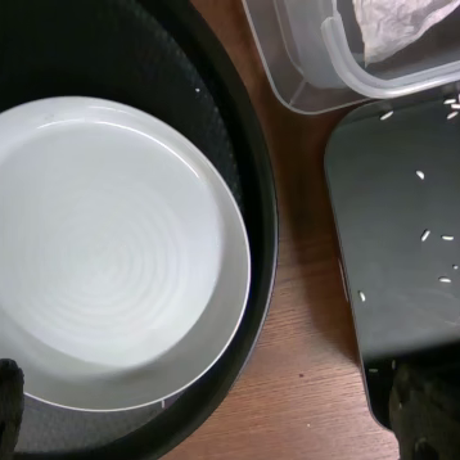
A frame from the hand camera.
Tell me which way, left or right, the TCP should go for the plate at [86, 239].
left

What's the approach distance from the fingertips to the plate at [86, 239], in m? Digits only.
0.154

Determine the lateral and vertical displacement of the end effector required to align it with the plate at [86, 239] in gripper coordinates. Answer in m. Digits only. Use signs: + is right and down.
[-0.072, 0.038]

